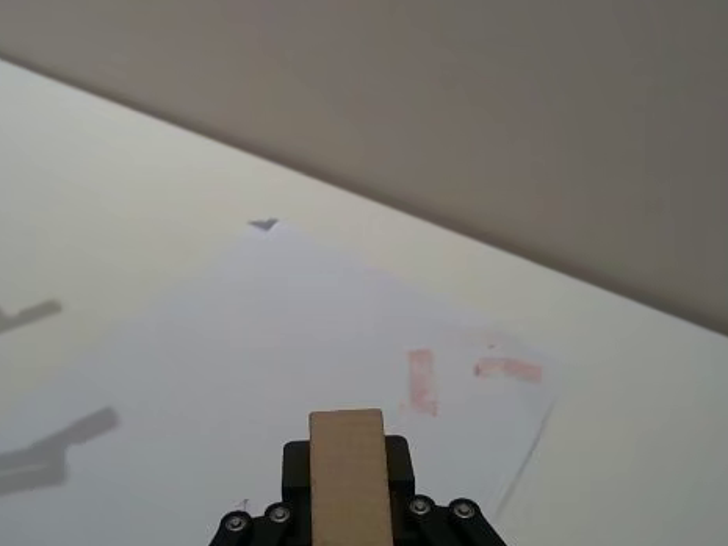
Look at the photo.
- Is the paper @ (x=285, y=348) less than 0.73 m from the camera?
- Yes
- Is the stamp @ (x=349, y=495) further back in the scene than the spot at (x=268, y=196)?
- No
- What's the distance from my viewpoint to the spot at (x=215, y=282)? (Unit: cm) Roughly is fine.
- 35 cm
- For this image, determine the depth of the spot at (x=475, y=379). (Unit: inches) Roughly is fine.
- 12 in
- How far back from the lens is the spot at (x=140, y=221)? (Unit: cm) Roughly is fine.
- 38 cm
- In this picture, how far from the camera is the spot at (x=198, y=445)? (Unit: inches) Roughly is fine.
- 11 in
